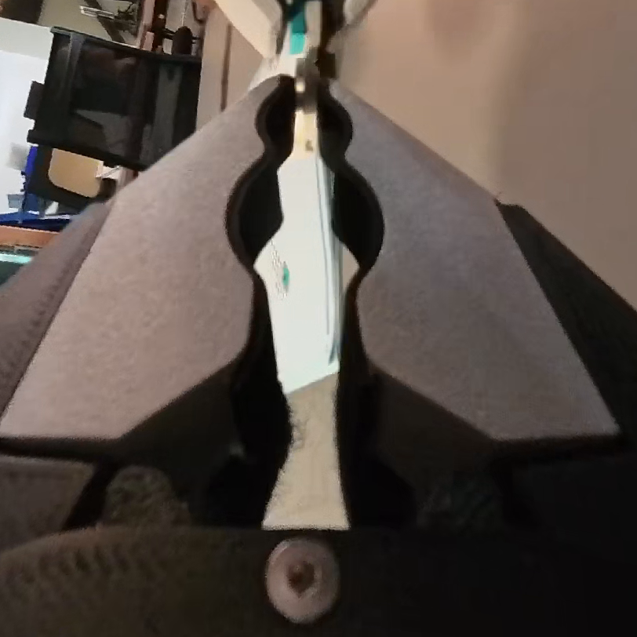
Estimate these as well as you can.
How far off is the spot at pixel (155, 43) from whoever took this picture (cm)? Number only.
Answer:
256.7
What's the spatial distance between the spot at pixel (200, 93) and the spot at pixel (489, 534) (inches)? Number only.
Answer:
30.1
